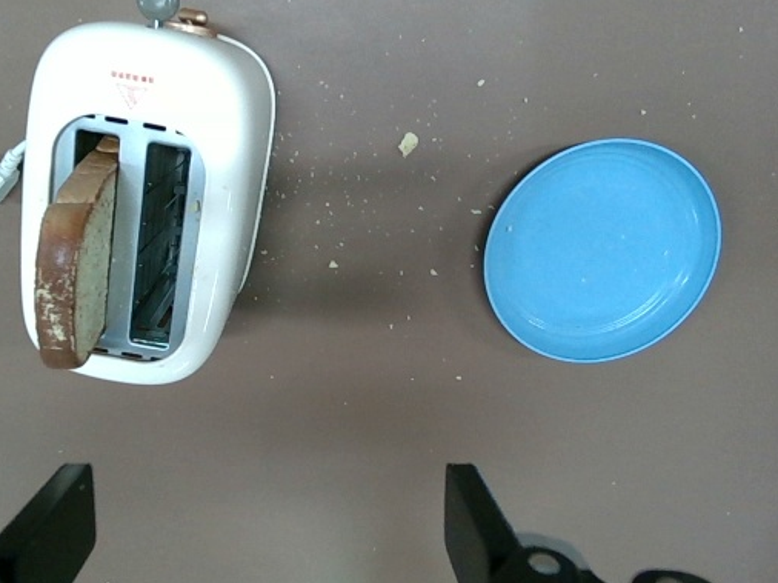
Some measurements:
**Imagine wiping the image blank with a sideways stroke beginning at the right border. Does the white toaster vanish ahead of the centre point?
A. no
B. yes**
A. no

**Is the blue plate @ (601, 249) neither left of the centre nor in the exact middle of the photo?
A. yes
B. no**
A. yes

